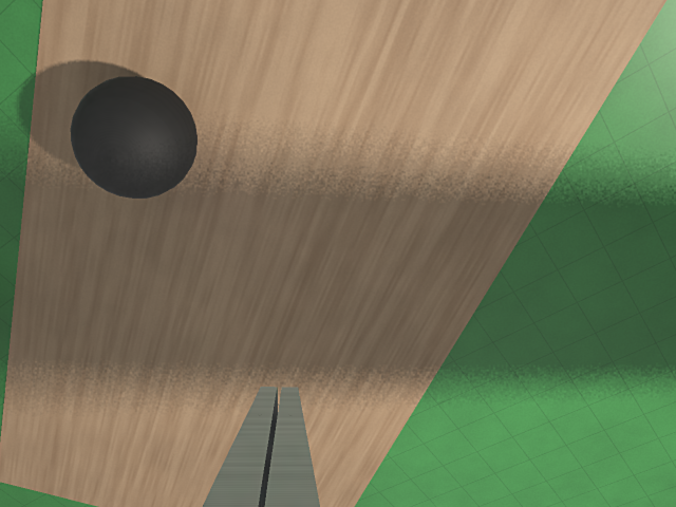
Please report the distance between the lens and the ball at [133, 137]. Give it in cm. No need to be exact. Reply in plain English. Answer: Approximately 19 centimeters.
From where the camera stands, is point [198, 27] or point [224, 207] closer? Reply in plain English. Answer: Point [198, 27], by the look of it.
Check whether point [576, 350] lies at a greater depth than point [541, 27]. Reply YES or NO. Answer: YES
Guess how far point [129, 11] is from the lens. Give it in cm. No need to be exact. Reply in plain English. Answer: Approximately 20 centimeters.
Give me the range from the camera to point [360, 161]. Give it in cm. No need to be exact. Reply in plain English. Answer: 23 centimeters or so.
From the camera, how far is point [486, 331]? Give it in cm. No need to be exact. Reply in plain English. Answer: Roughly 27 centimeters.
